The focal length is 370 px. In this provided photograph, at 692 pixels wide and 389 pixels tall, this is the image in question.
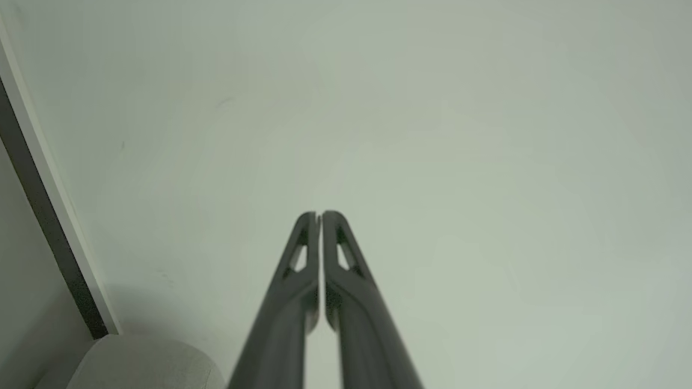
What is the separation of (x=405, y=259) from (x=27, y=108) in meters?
0.699

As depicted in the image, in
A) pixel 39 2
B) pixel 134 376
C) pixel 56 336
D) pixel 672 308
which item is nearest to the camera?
pixel 39 2

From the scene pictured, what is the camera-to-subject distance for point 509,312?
2.706ft

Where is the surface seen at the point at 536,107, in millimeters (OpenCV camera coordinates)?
(296, -137, 593)

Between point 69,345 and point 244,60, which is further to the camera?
point 69,345

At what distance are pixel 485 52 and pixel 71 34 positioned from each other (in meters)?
0.595

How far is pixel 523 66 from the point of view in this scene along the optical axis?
22.02 inches

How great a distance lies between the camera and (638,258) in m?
0.758

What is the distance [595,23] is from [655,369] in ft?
2.979

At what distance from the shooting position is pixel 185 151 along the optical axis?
578mm

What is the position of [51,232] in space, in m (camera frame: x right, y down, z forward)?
(-0.556, 0.072, 0.630)

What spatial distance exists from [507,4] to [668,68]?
0.920 ft

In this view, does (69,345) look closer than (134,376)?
No

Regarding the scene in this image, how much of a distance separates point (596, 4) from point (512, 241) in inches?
16.14

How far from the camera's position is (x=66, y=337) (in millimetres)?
687

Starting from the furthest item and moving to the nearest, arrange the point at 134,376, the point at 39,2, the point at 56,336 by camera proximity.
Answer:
the point at 56,336 > the point at 134,376 > the point at 39,2

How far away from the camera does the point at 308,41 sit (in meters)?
0.512

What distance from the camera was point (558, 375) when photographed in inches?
37.44

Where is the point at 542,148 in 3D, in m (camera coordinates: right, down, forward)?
(0.324, -0.076, 0.630)

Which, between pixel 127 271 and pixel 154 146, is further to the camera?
pixel 127 271

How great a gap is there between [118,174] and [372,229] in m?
0.461

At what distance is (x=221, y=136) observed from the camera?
57.1cm

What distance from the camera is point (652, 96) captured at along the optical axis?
1.947 ft
